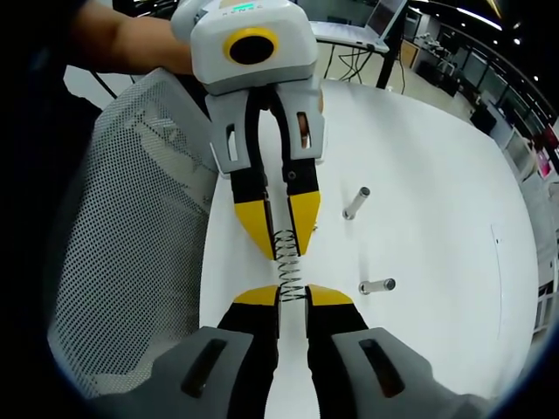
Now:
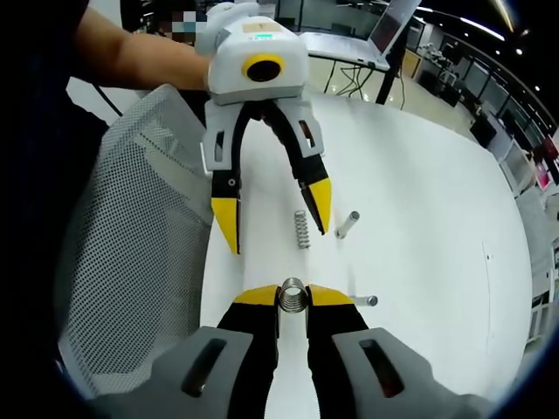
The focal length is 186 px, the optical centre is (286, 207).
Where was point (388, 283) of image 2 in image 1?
[402, 268]
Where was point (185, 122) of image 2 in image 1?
[181, 107]
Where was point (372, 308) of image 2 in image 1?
[388, 292]
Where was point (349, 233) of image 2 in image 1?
[358, 213]
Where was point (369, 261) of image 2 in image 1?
[381, 244]
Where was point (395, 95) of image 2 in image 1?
[394, 84]
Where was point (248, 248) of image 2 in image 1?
hidden
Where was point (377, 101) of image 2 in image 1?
[377, 86]
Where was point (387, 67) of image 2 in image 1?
[386, 49]
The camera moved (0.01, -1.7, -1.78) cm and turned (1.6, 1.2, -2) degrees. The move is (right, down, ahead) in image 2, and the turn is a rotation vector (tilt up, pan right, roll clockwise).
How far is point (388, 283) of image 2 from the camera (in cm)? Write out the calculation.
Match in image 1: (402, 268)
Lens distortion: too large to triangulate
Depth ≈ 21.3 cm
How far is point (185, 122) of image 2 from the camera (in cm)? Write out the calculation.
Match in image 1: (181, 107)
Lens distortion: too large to triangulate
Depth ≈ 22.5 cm
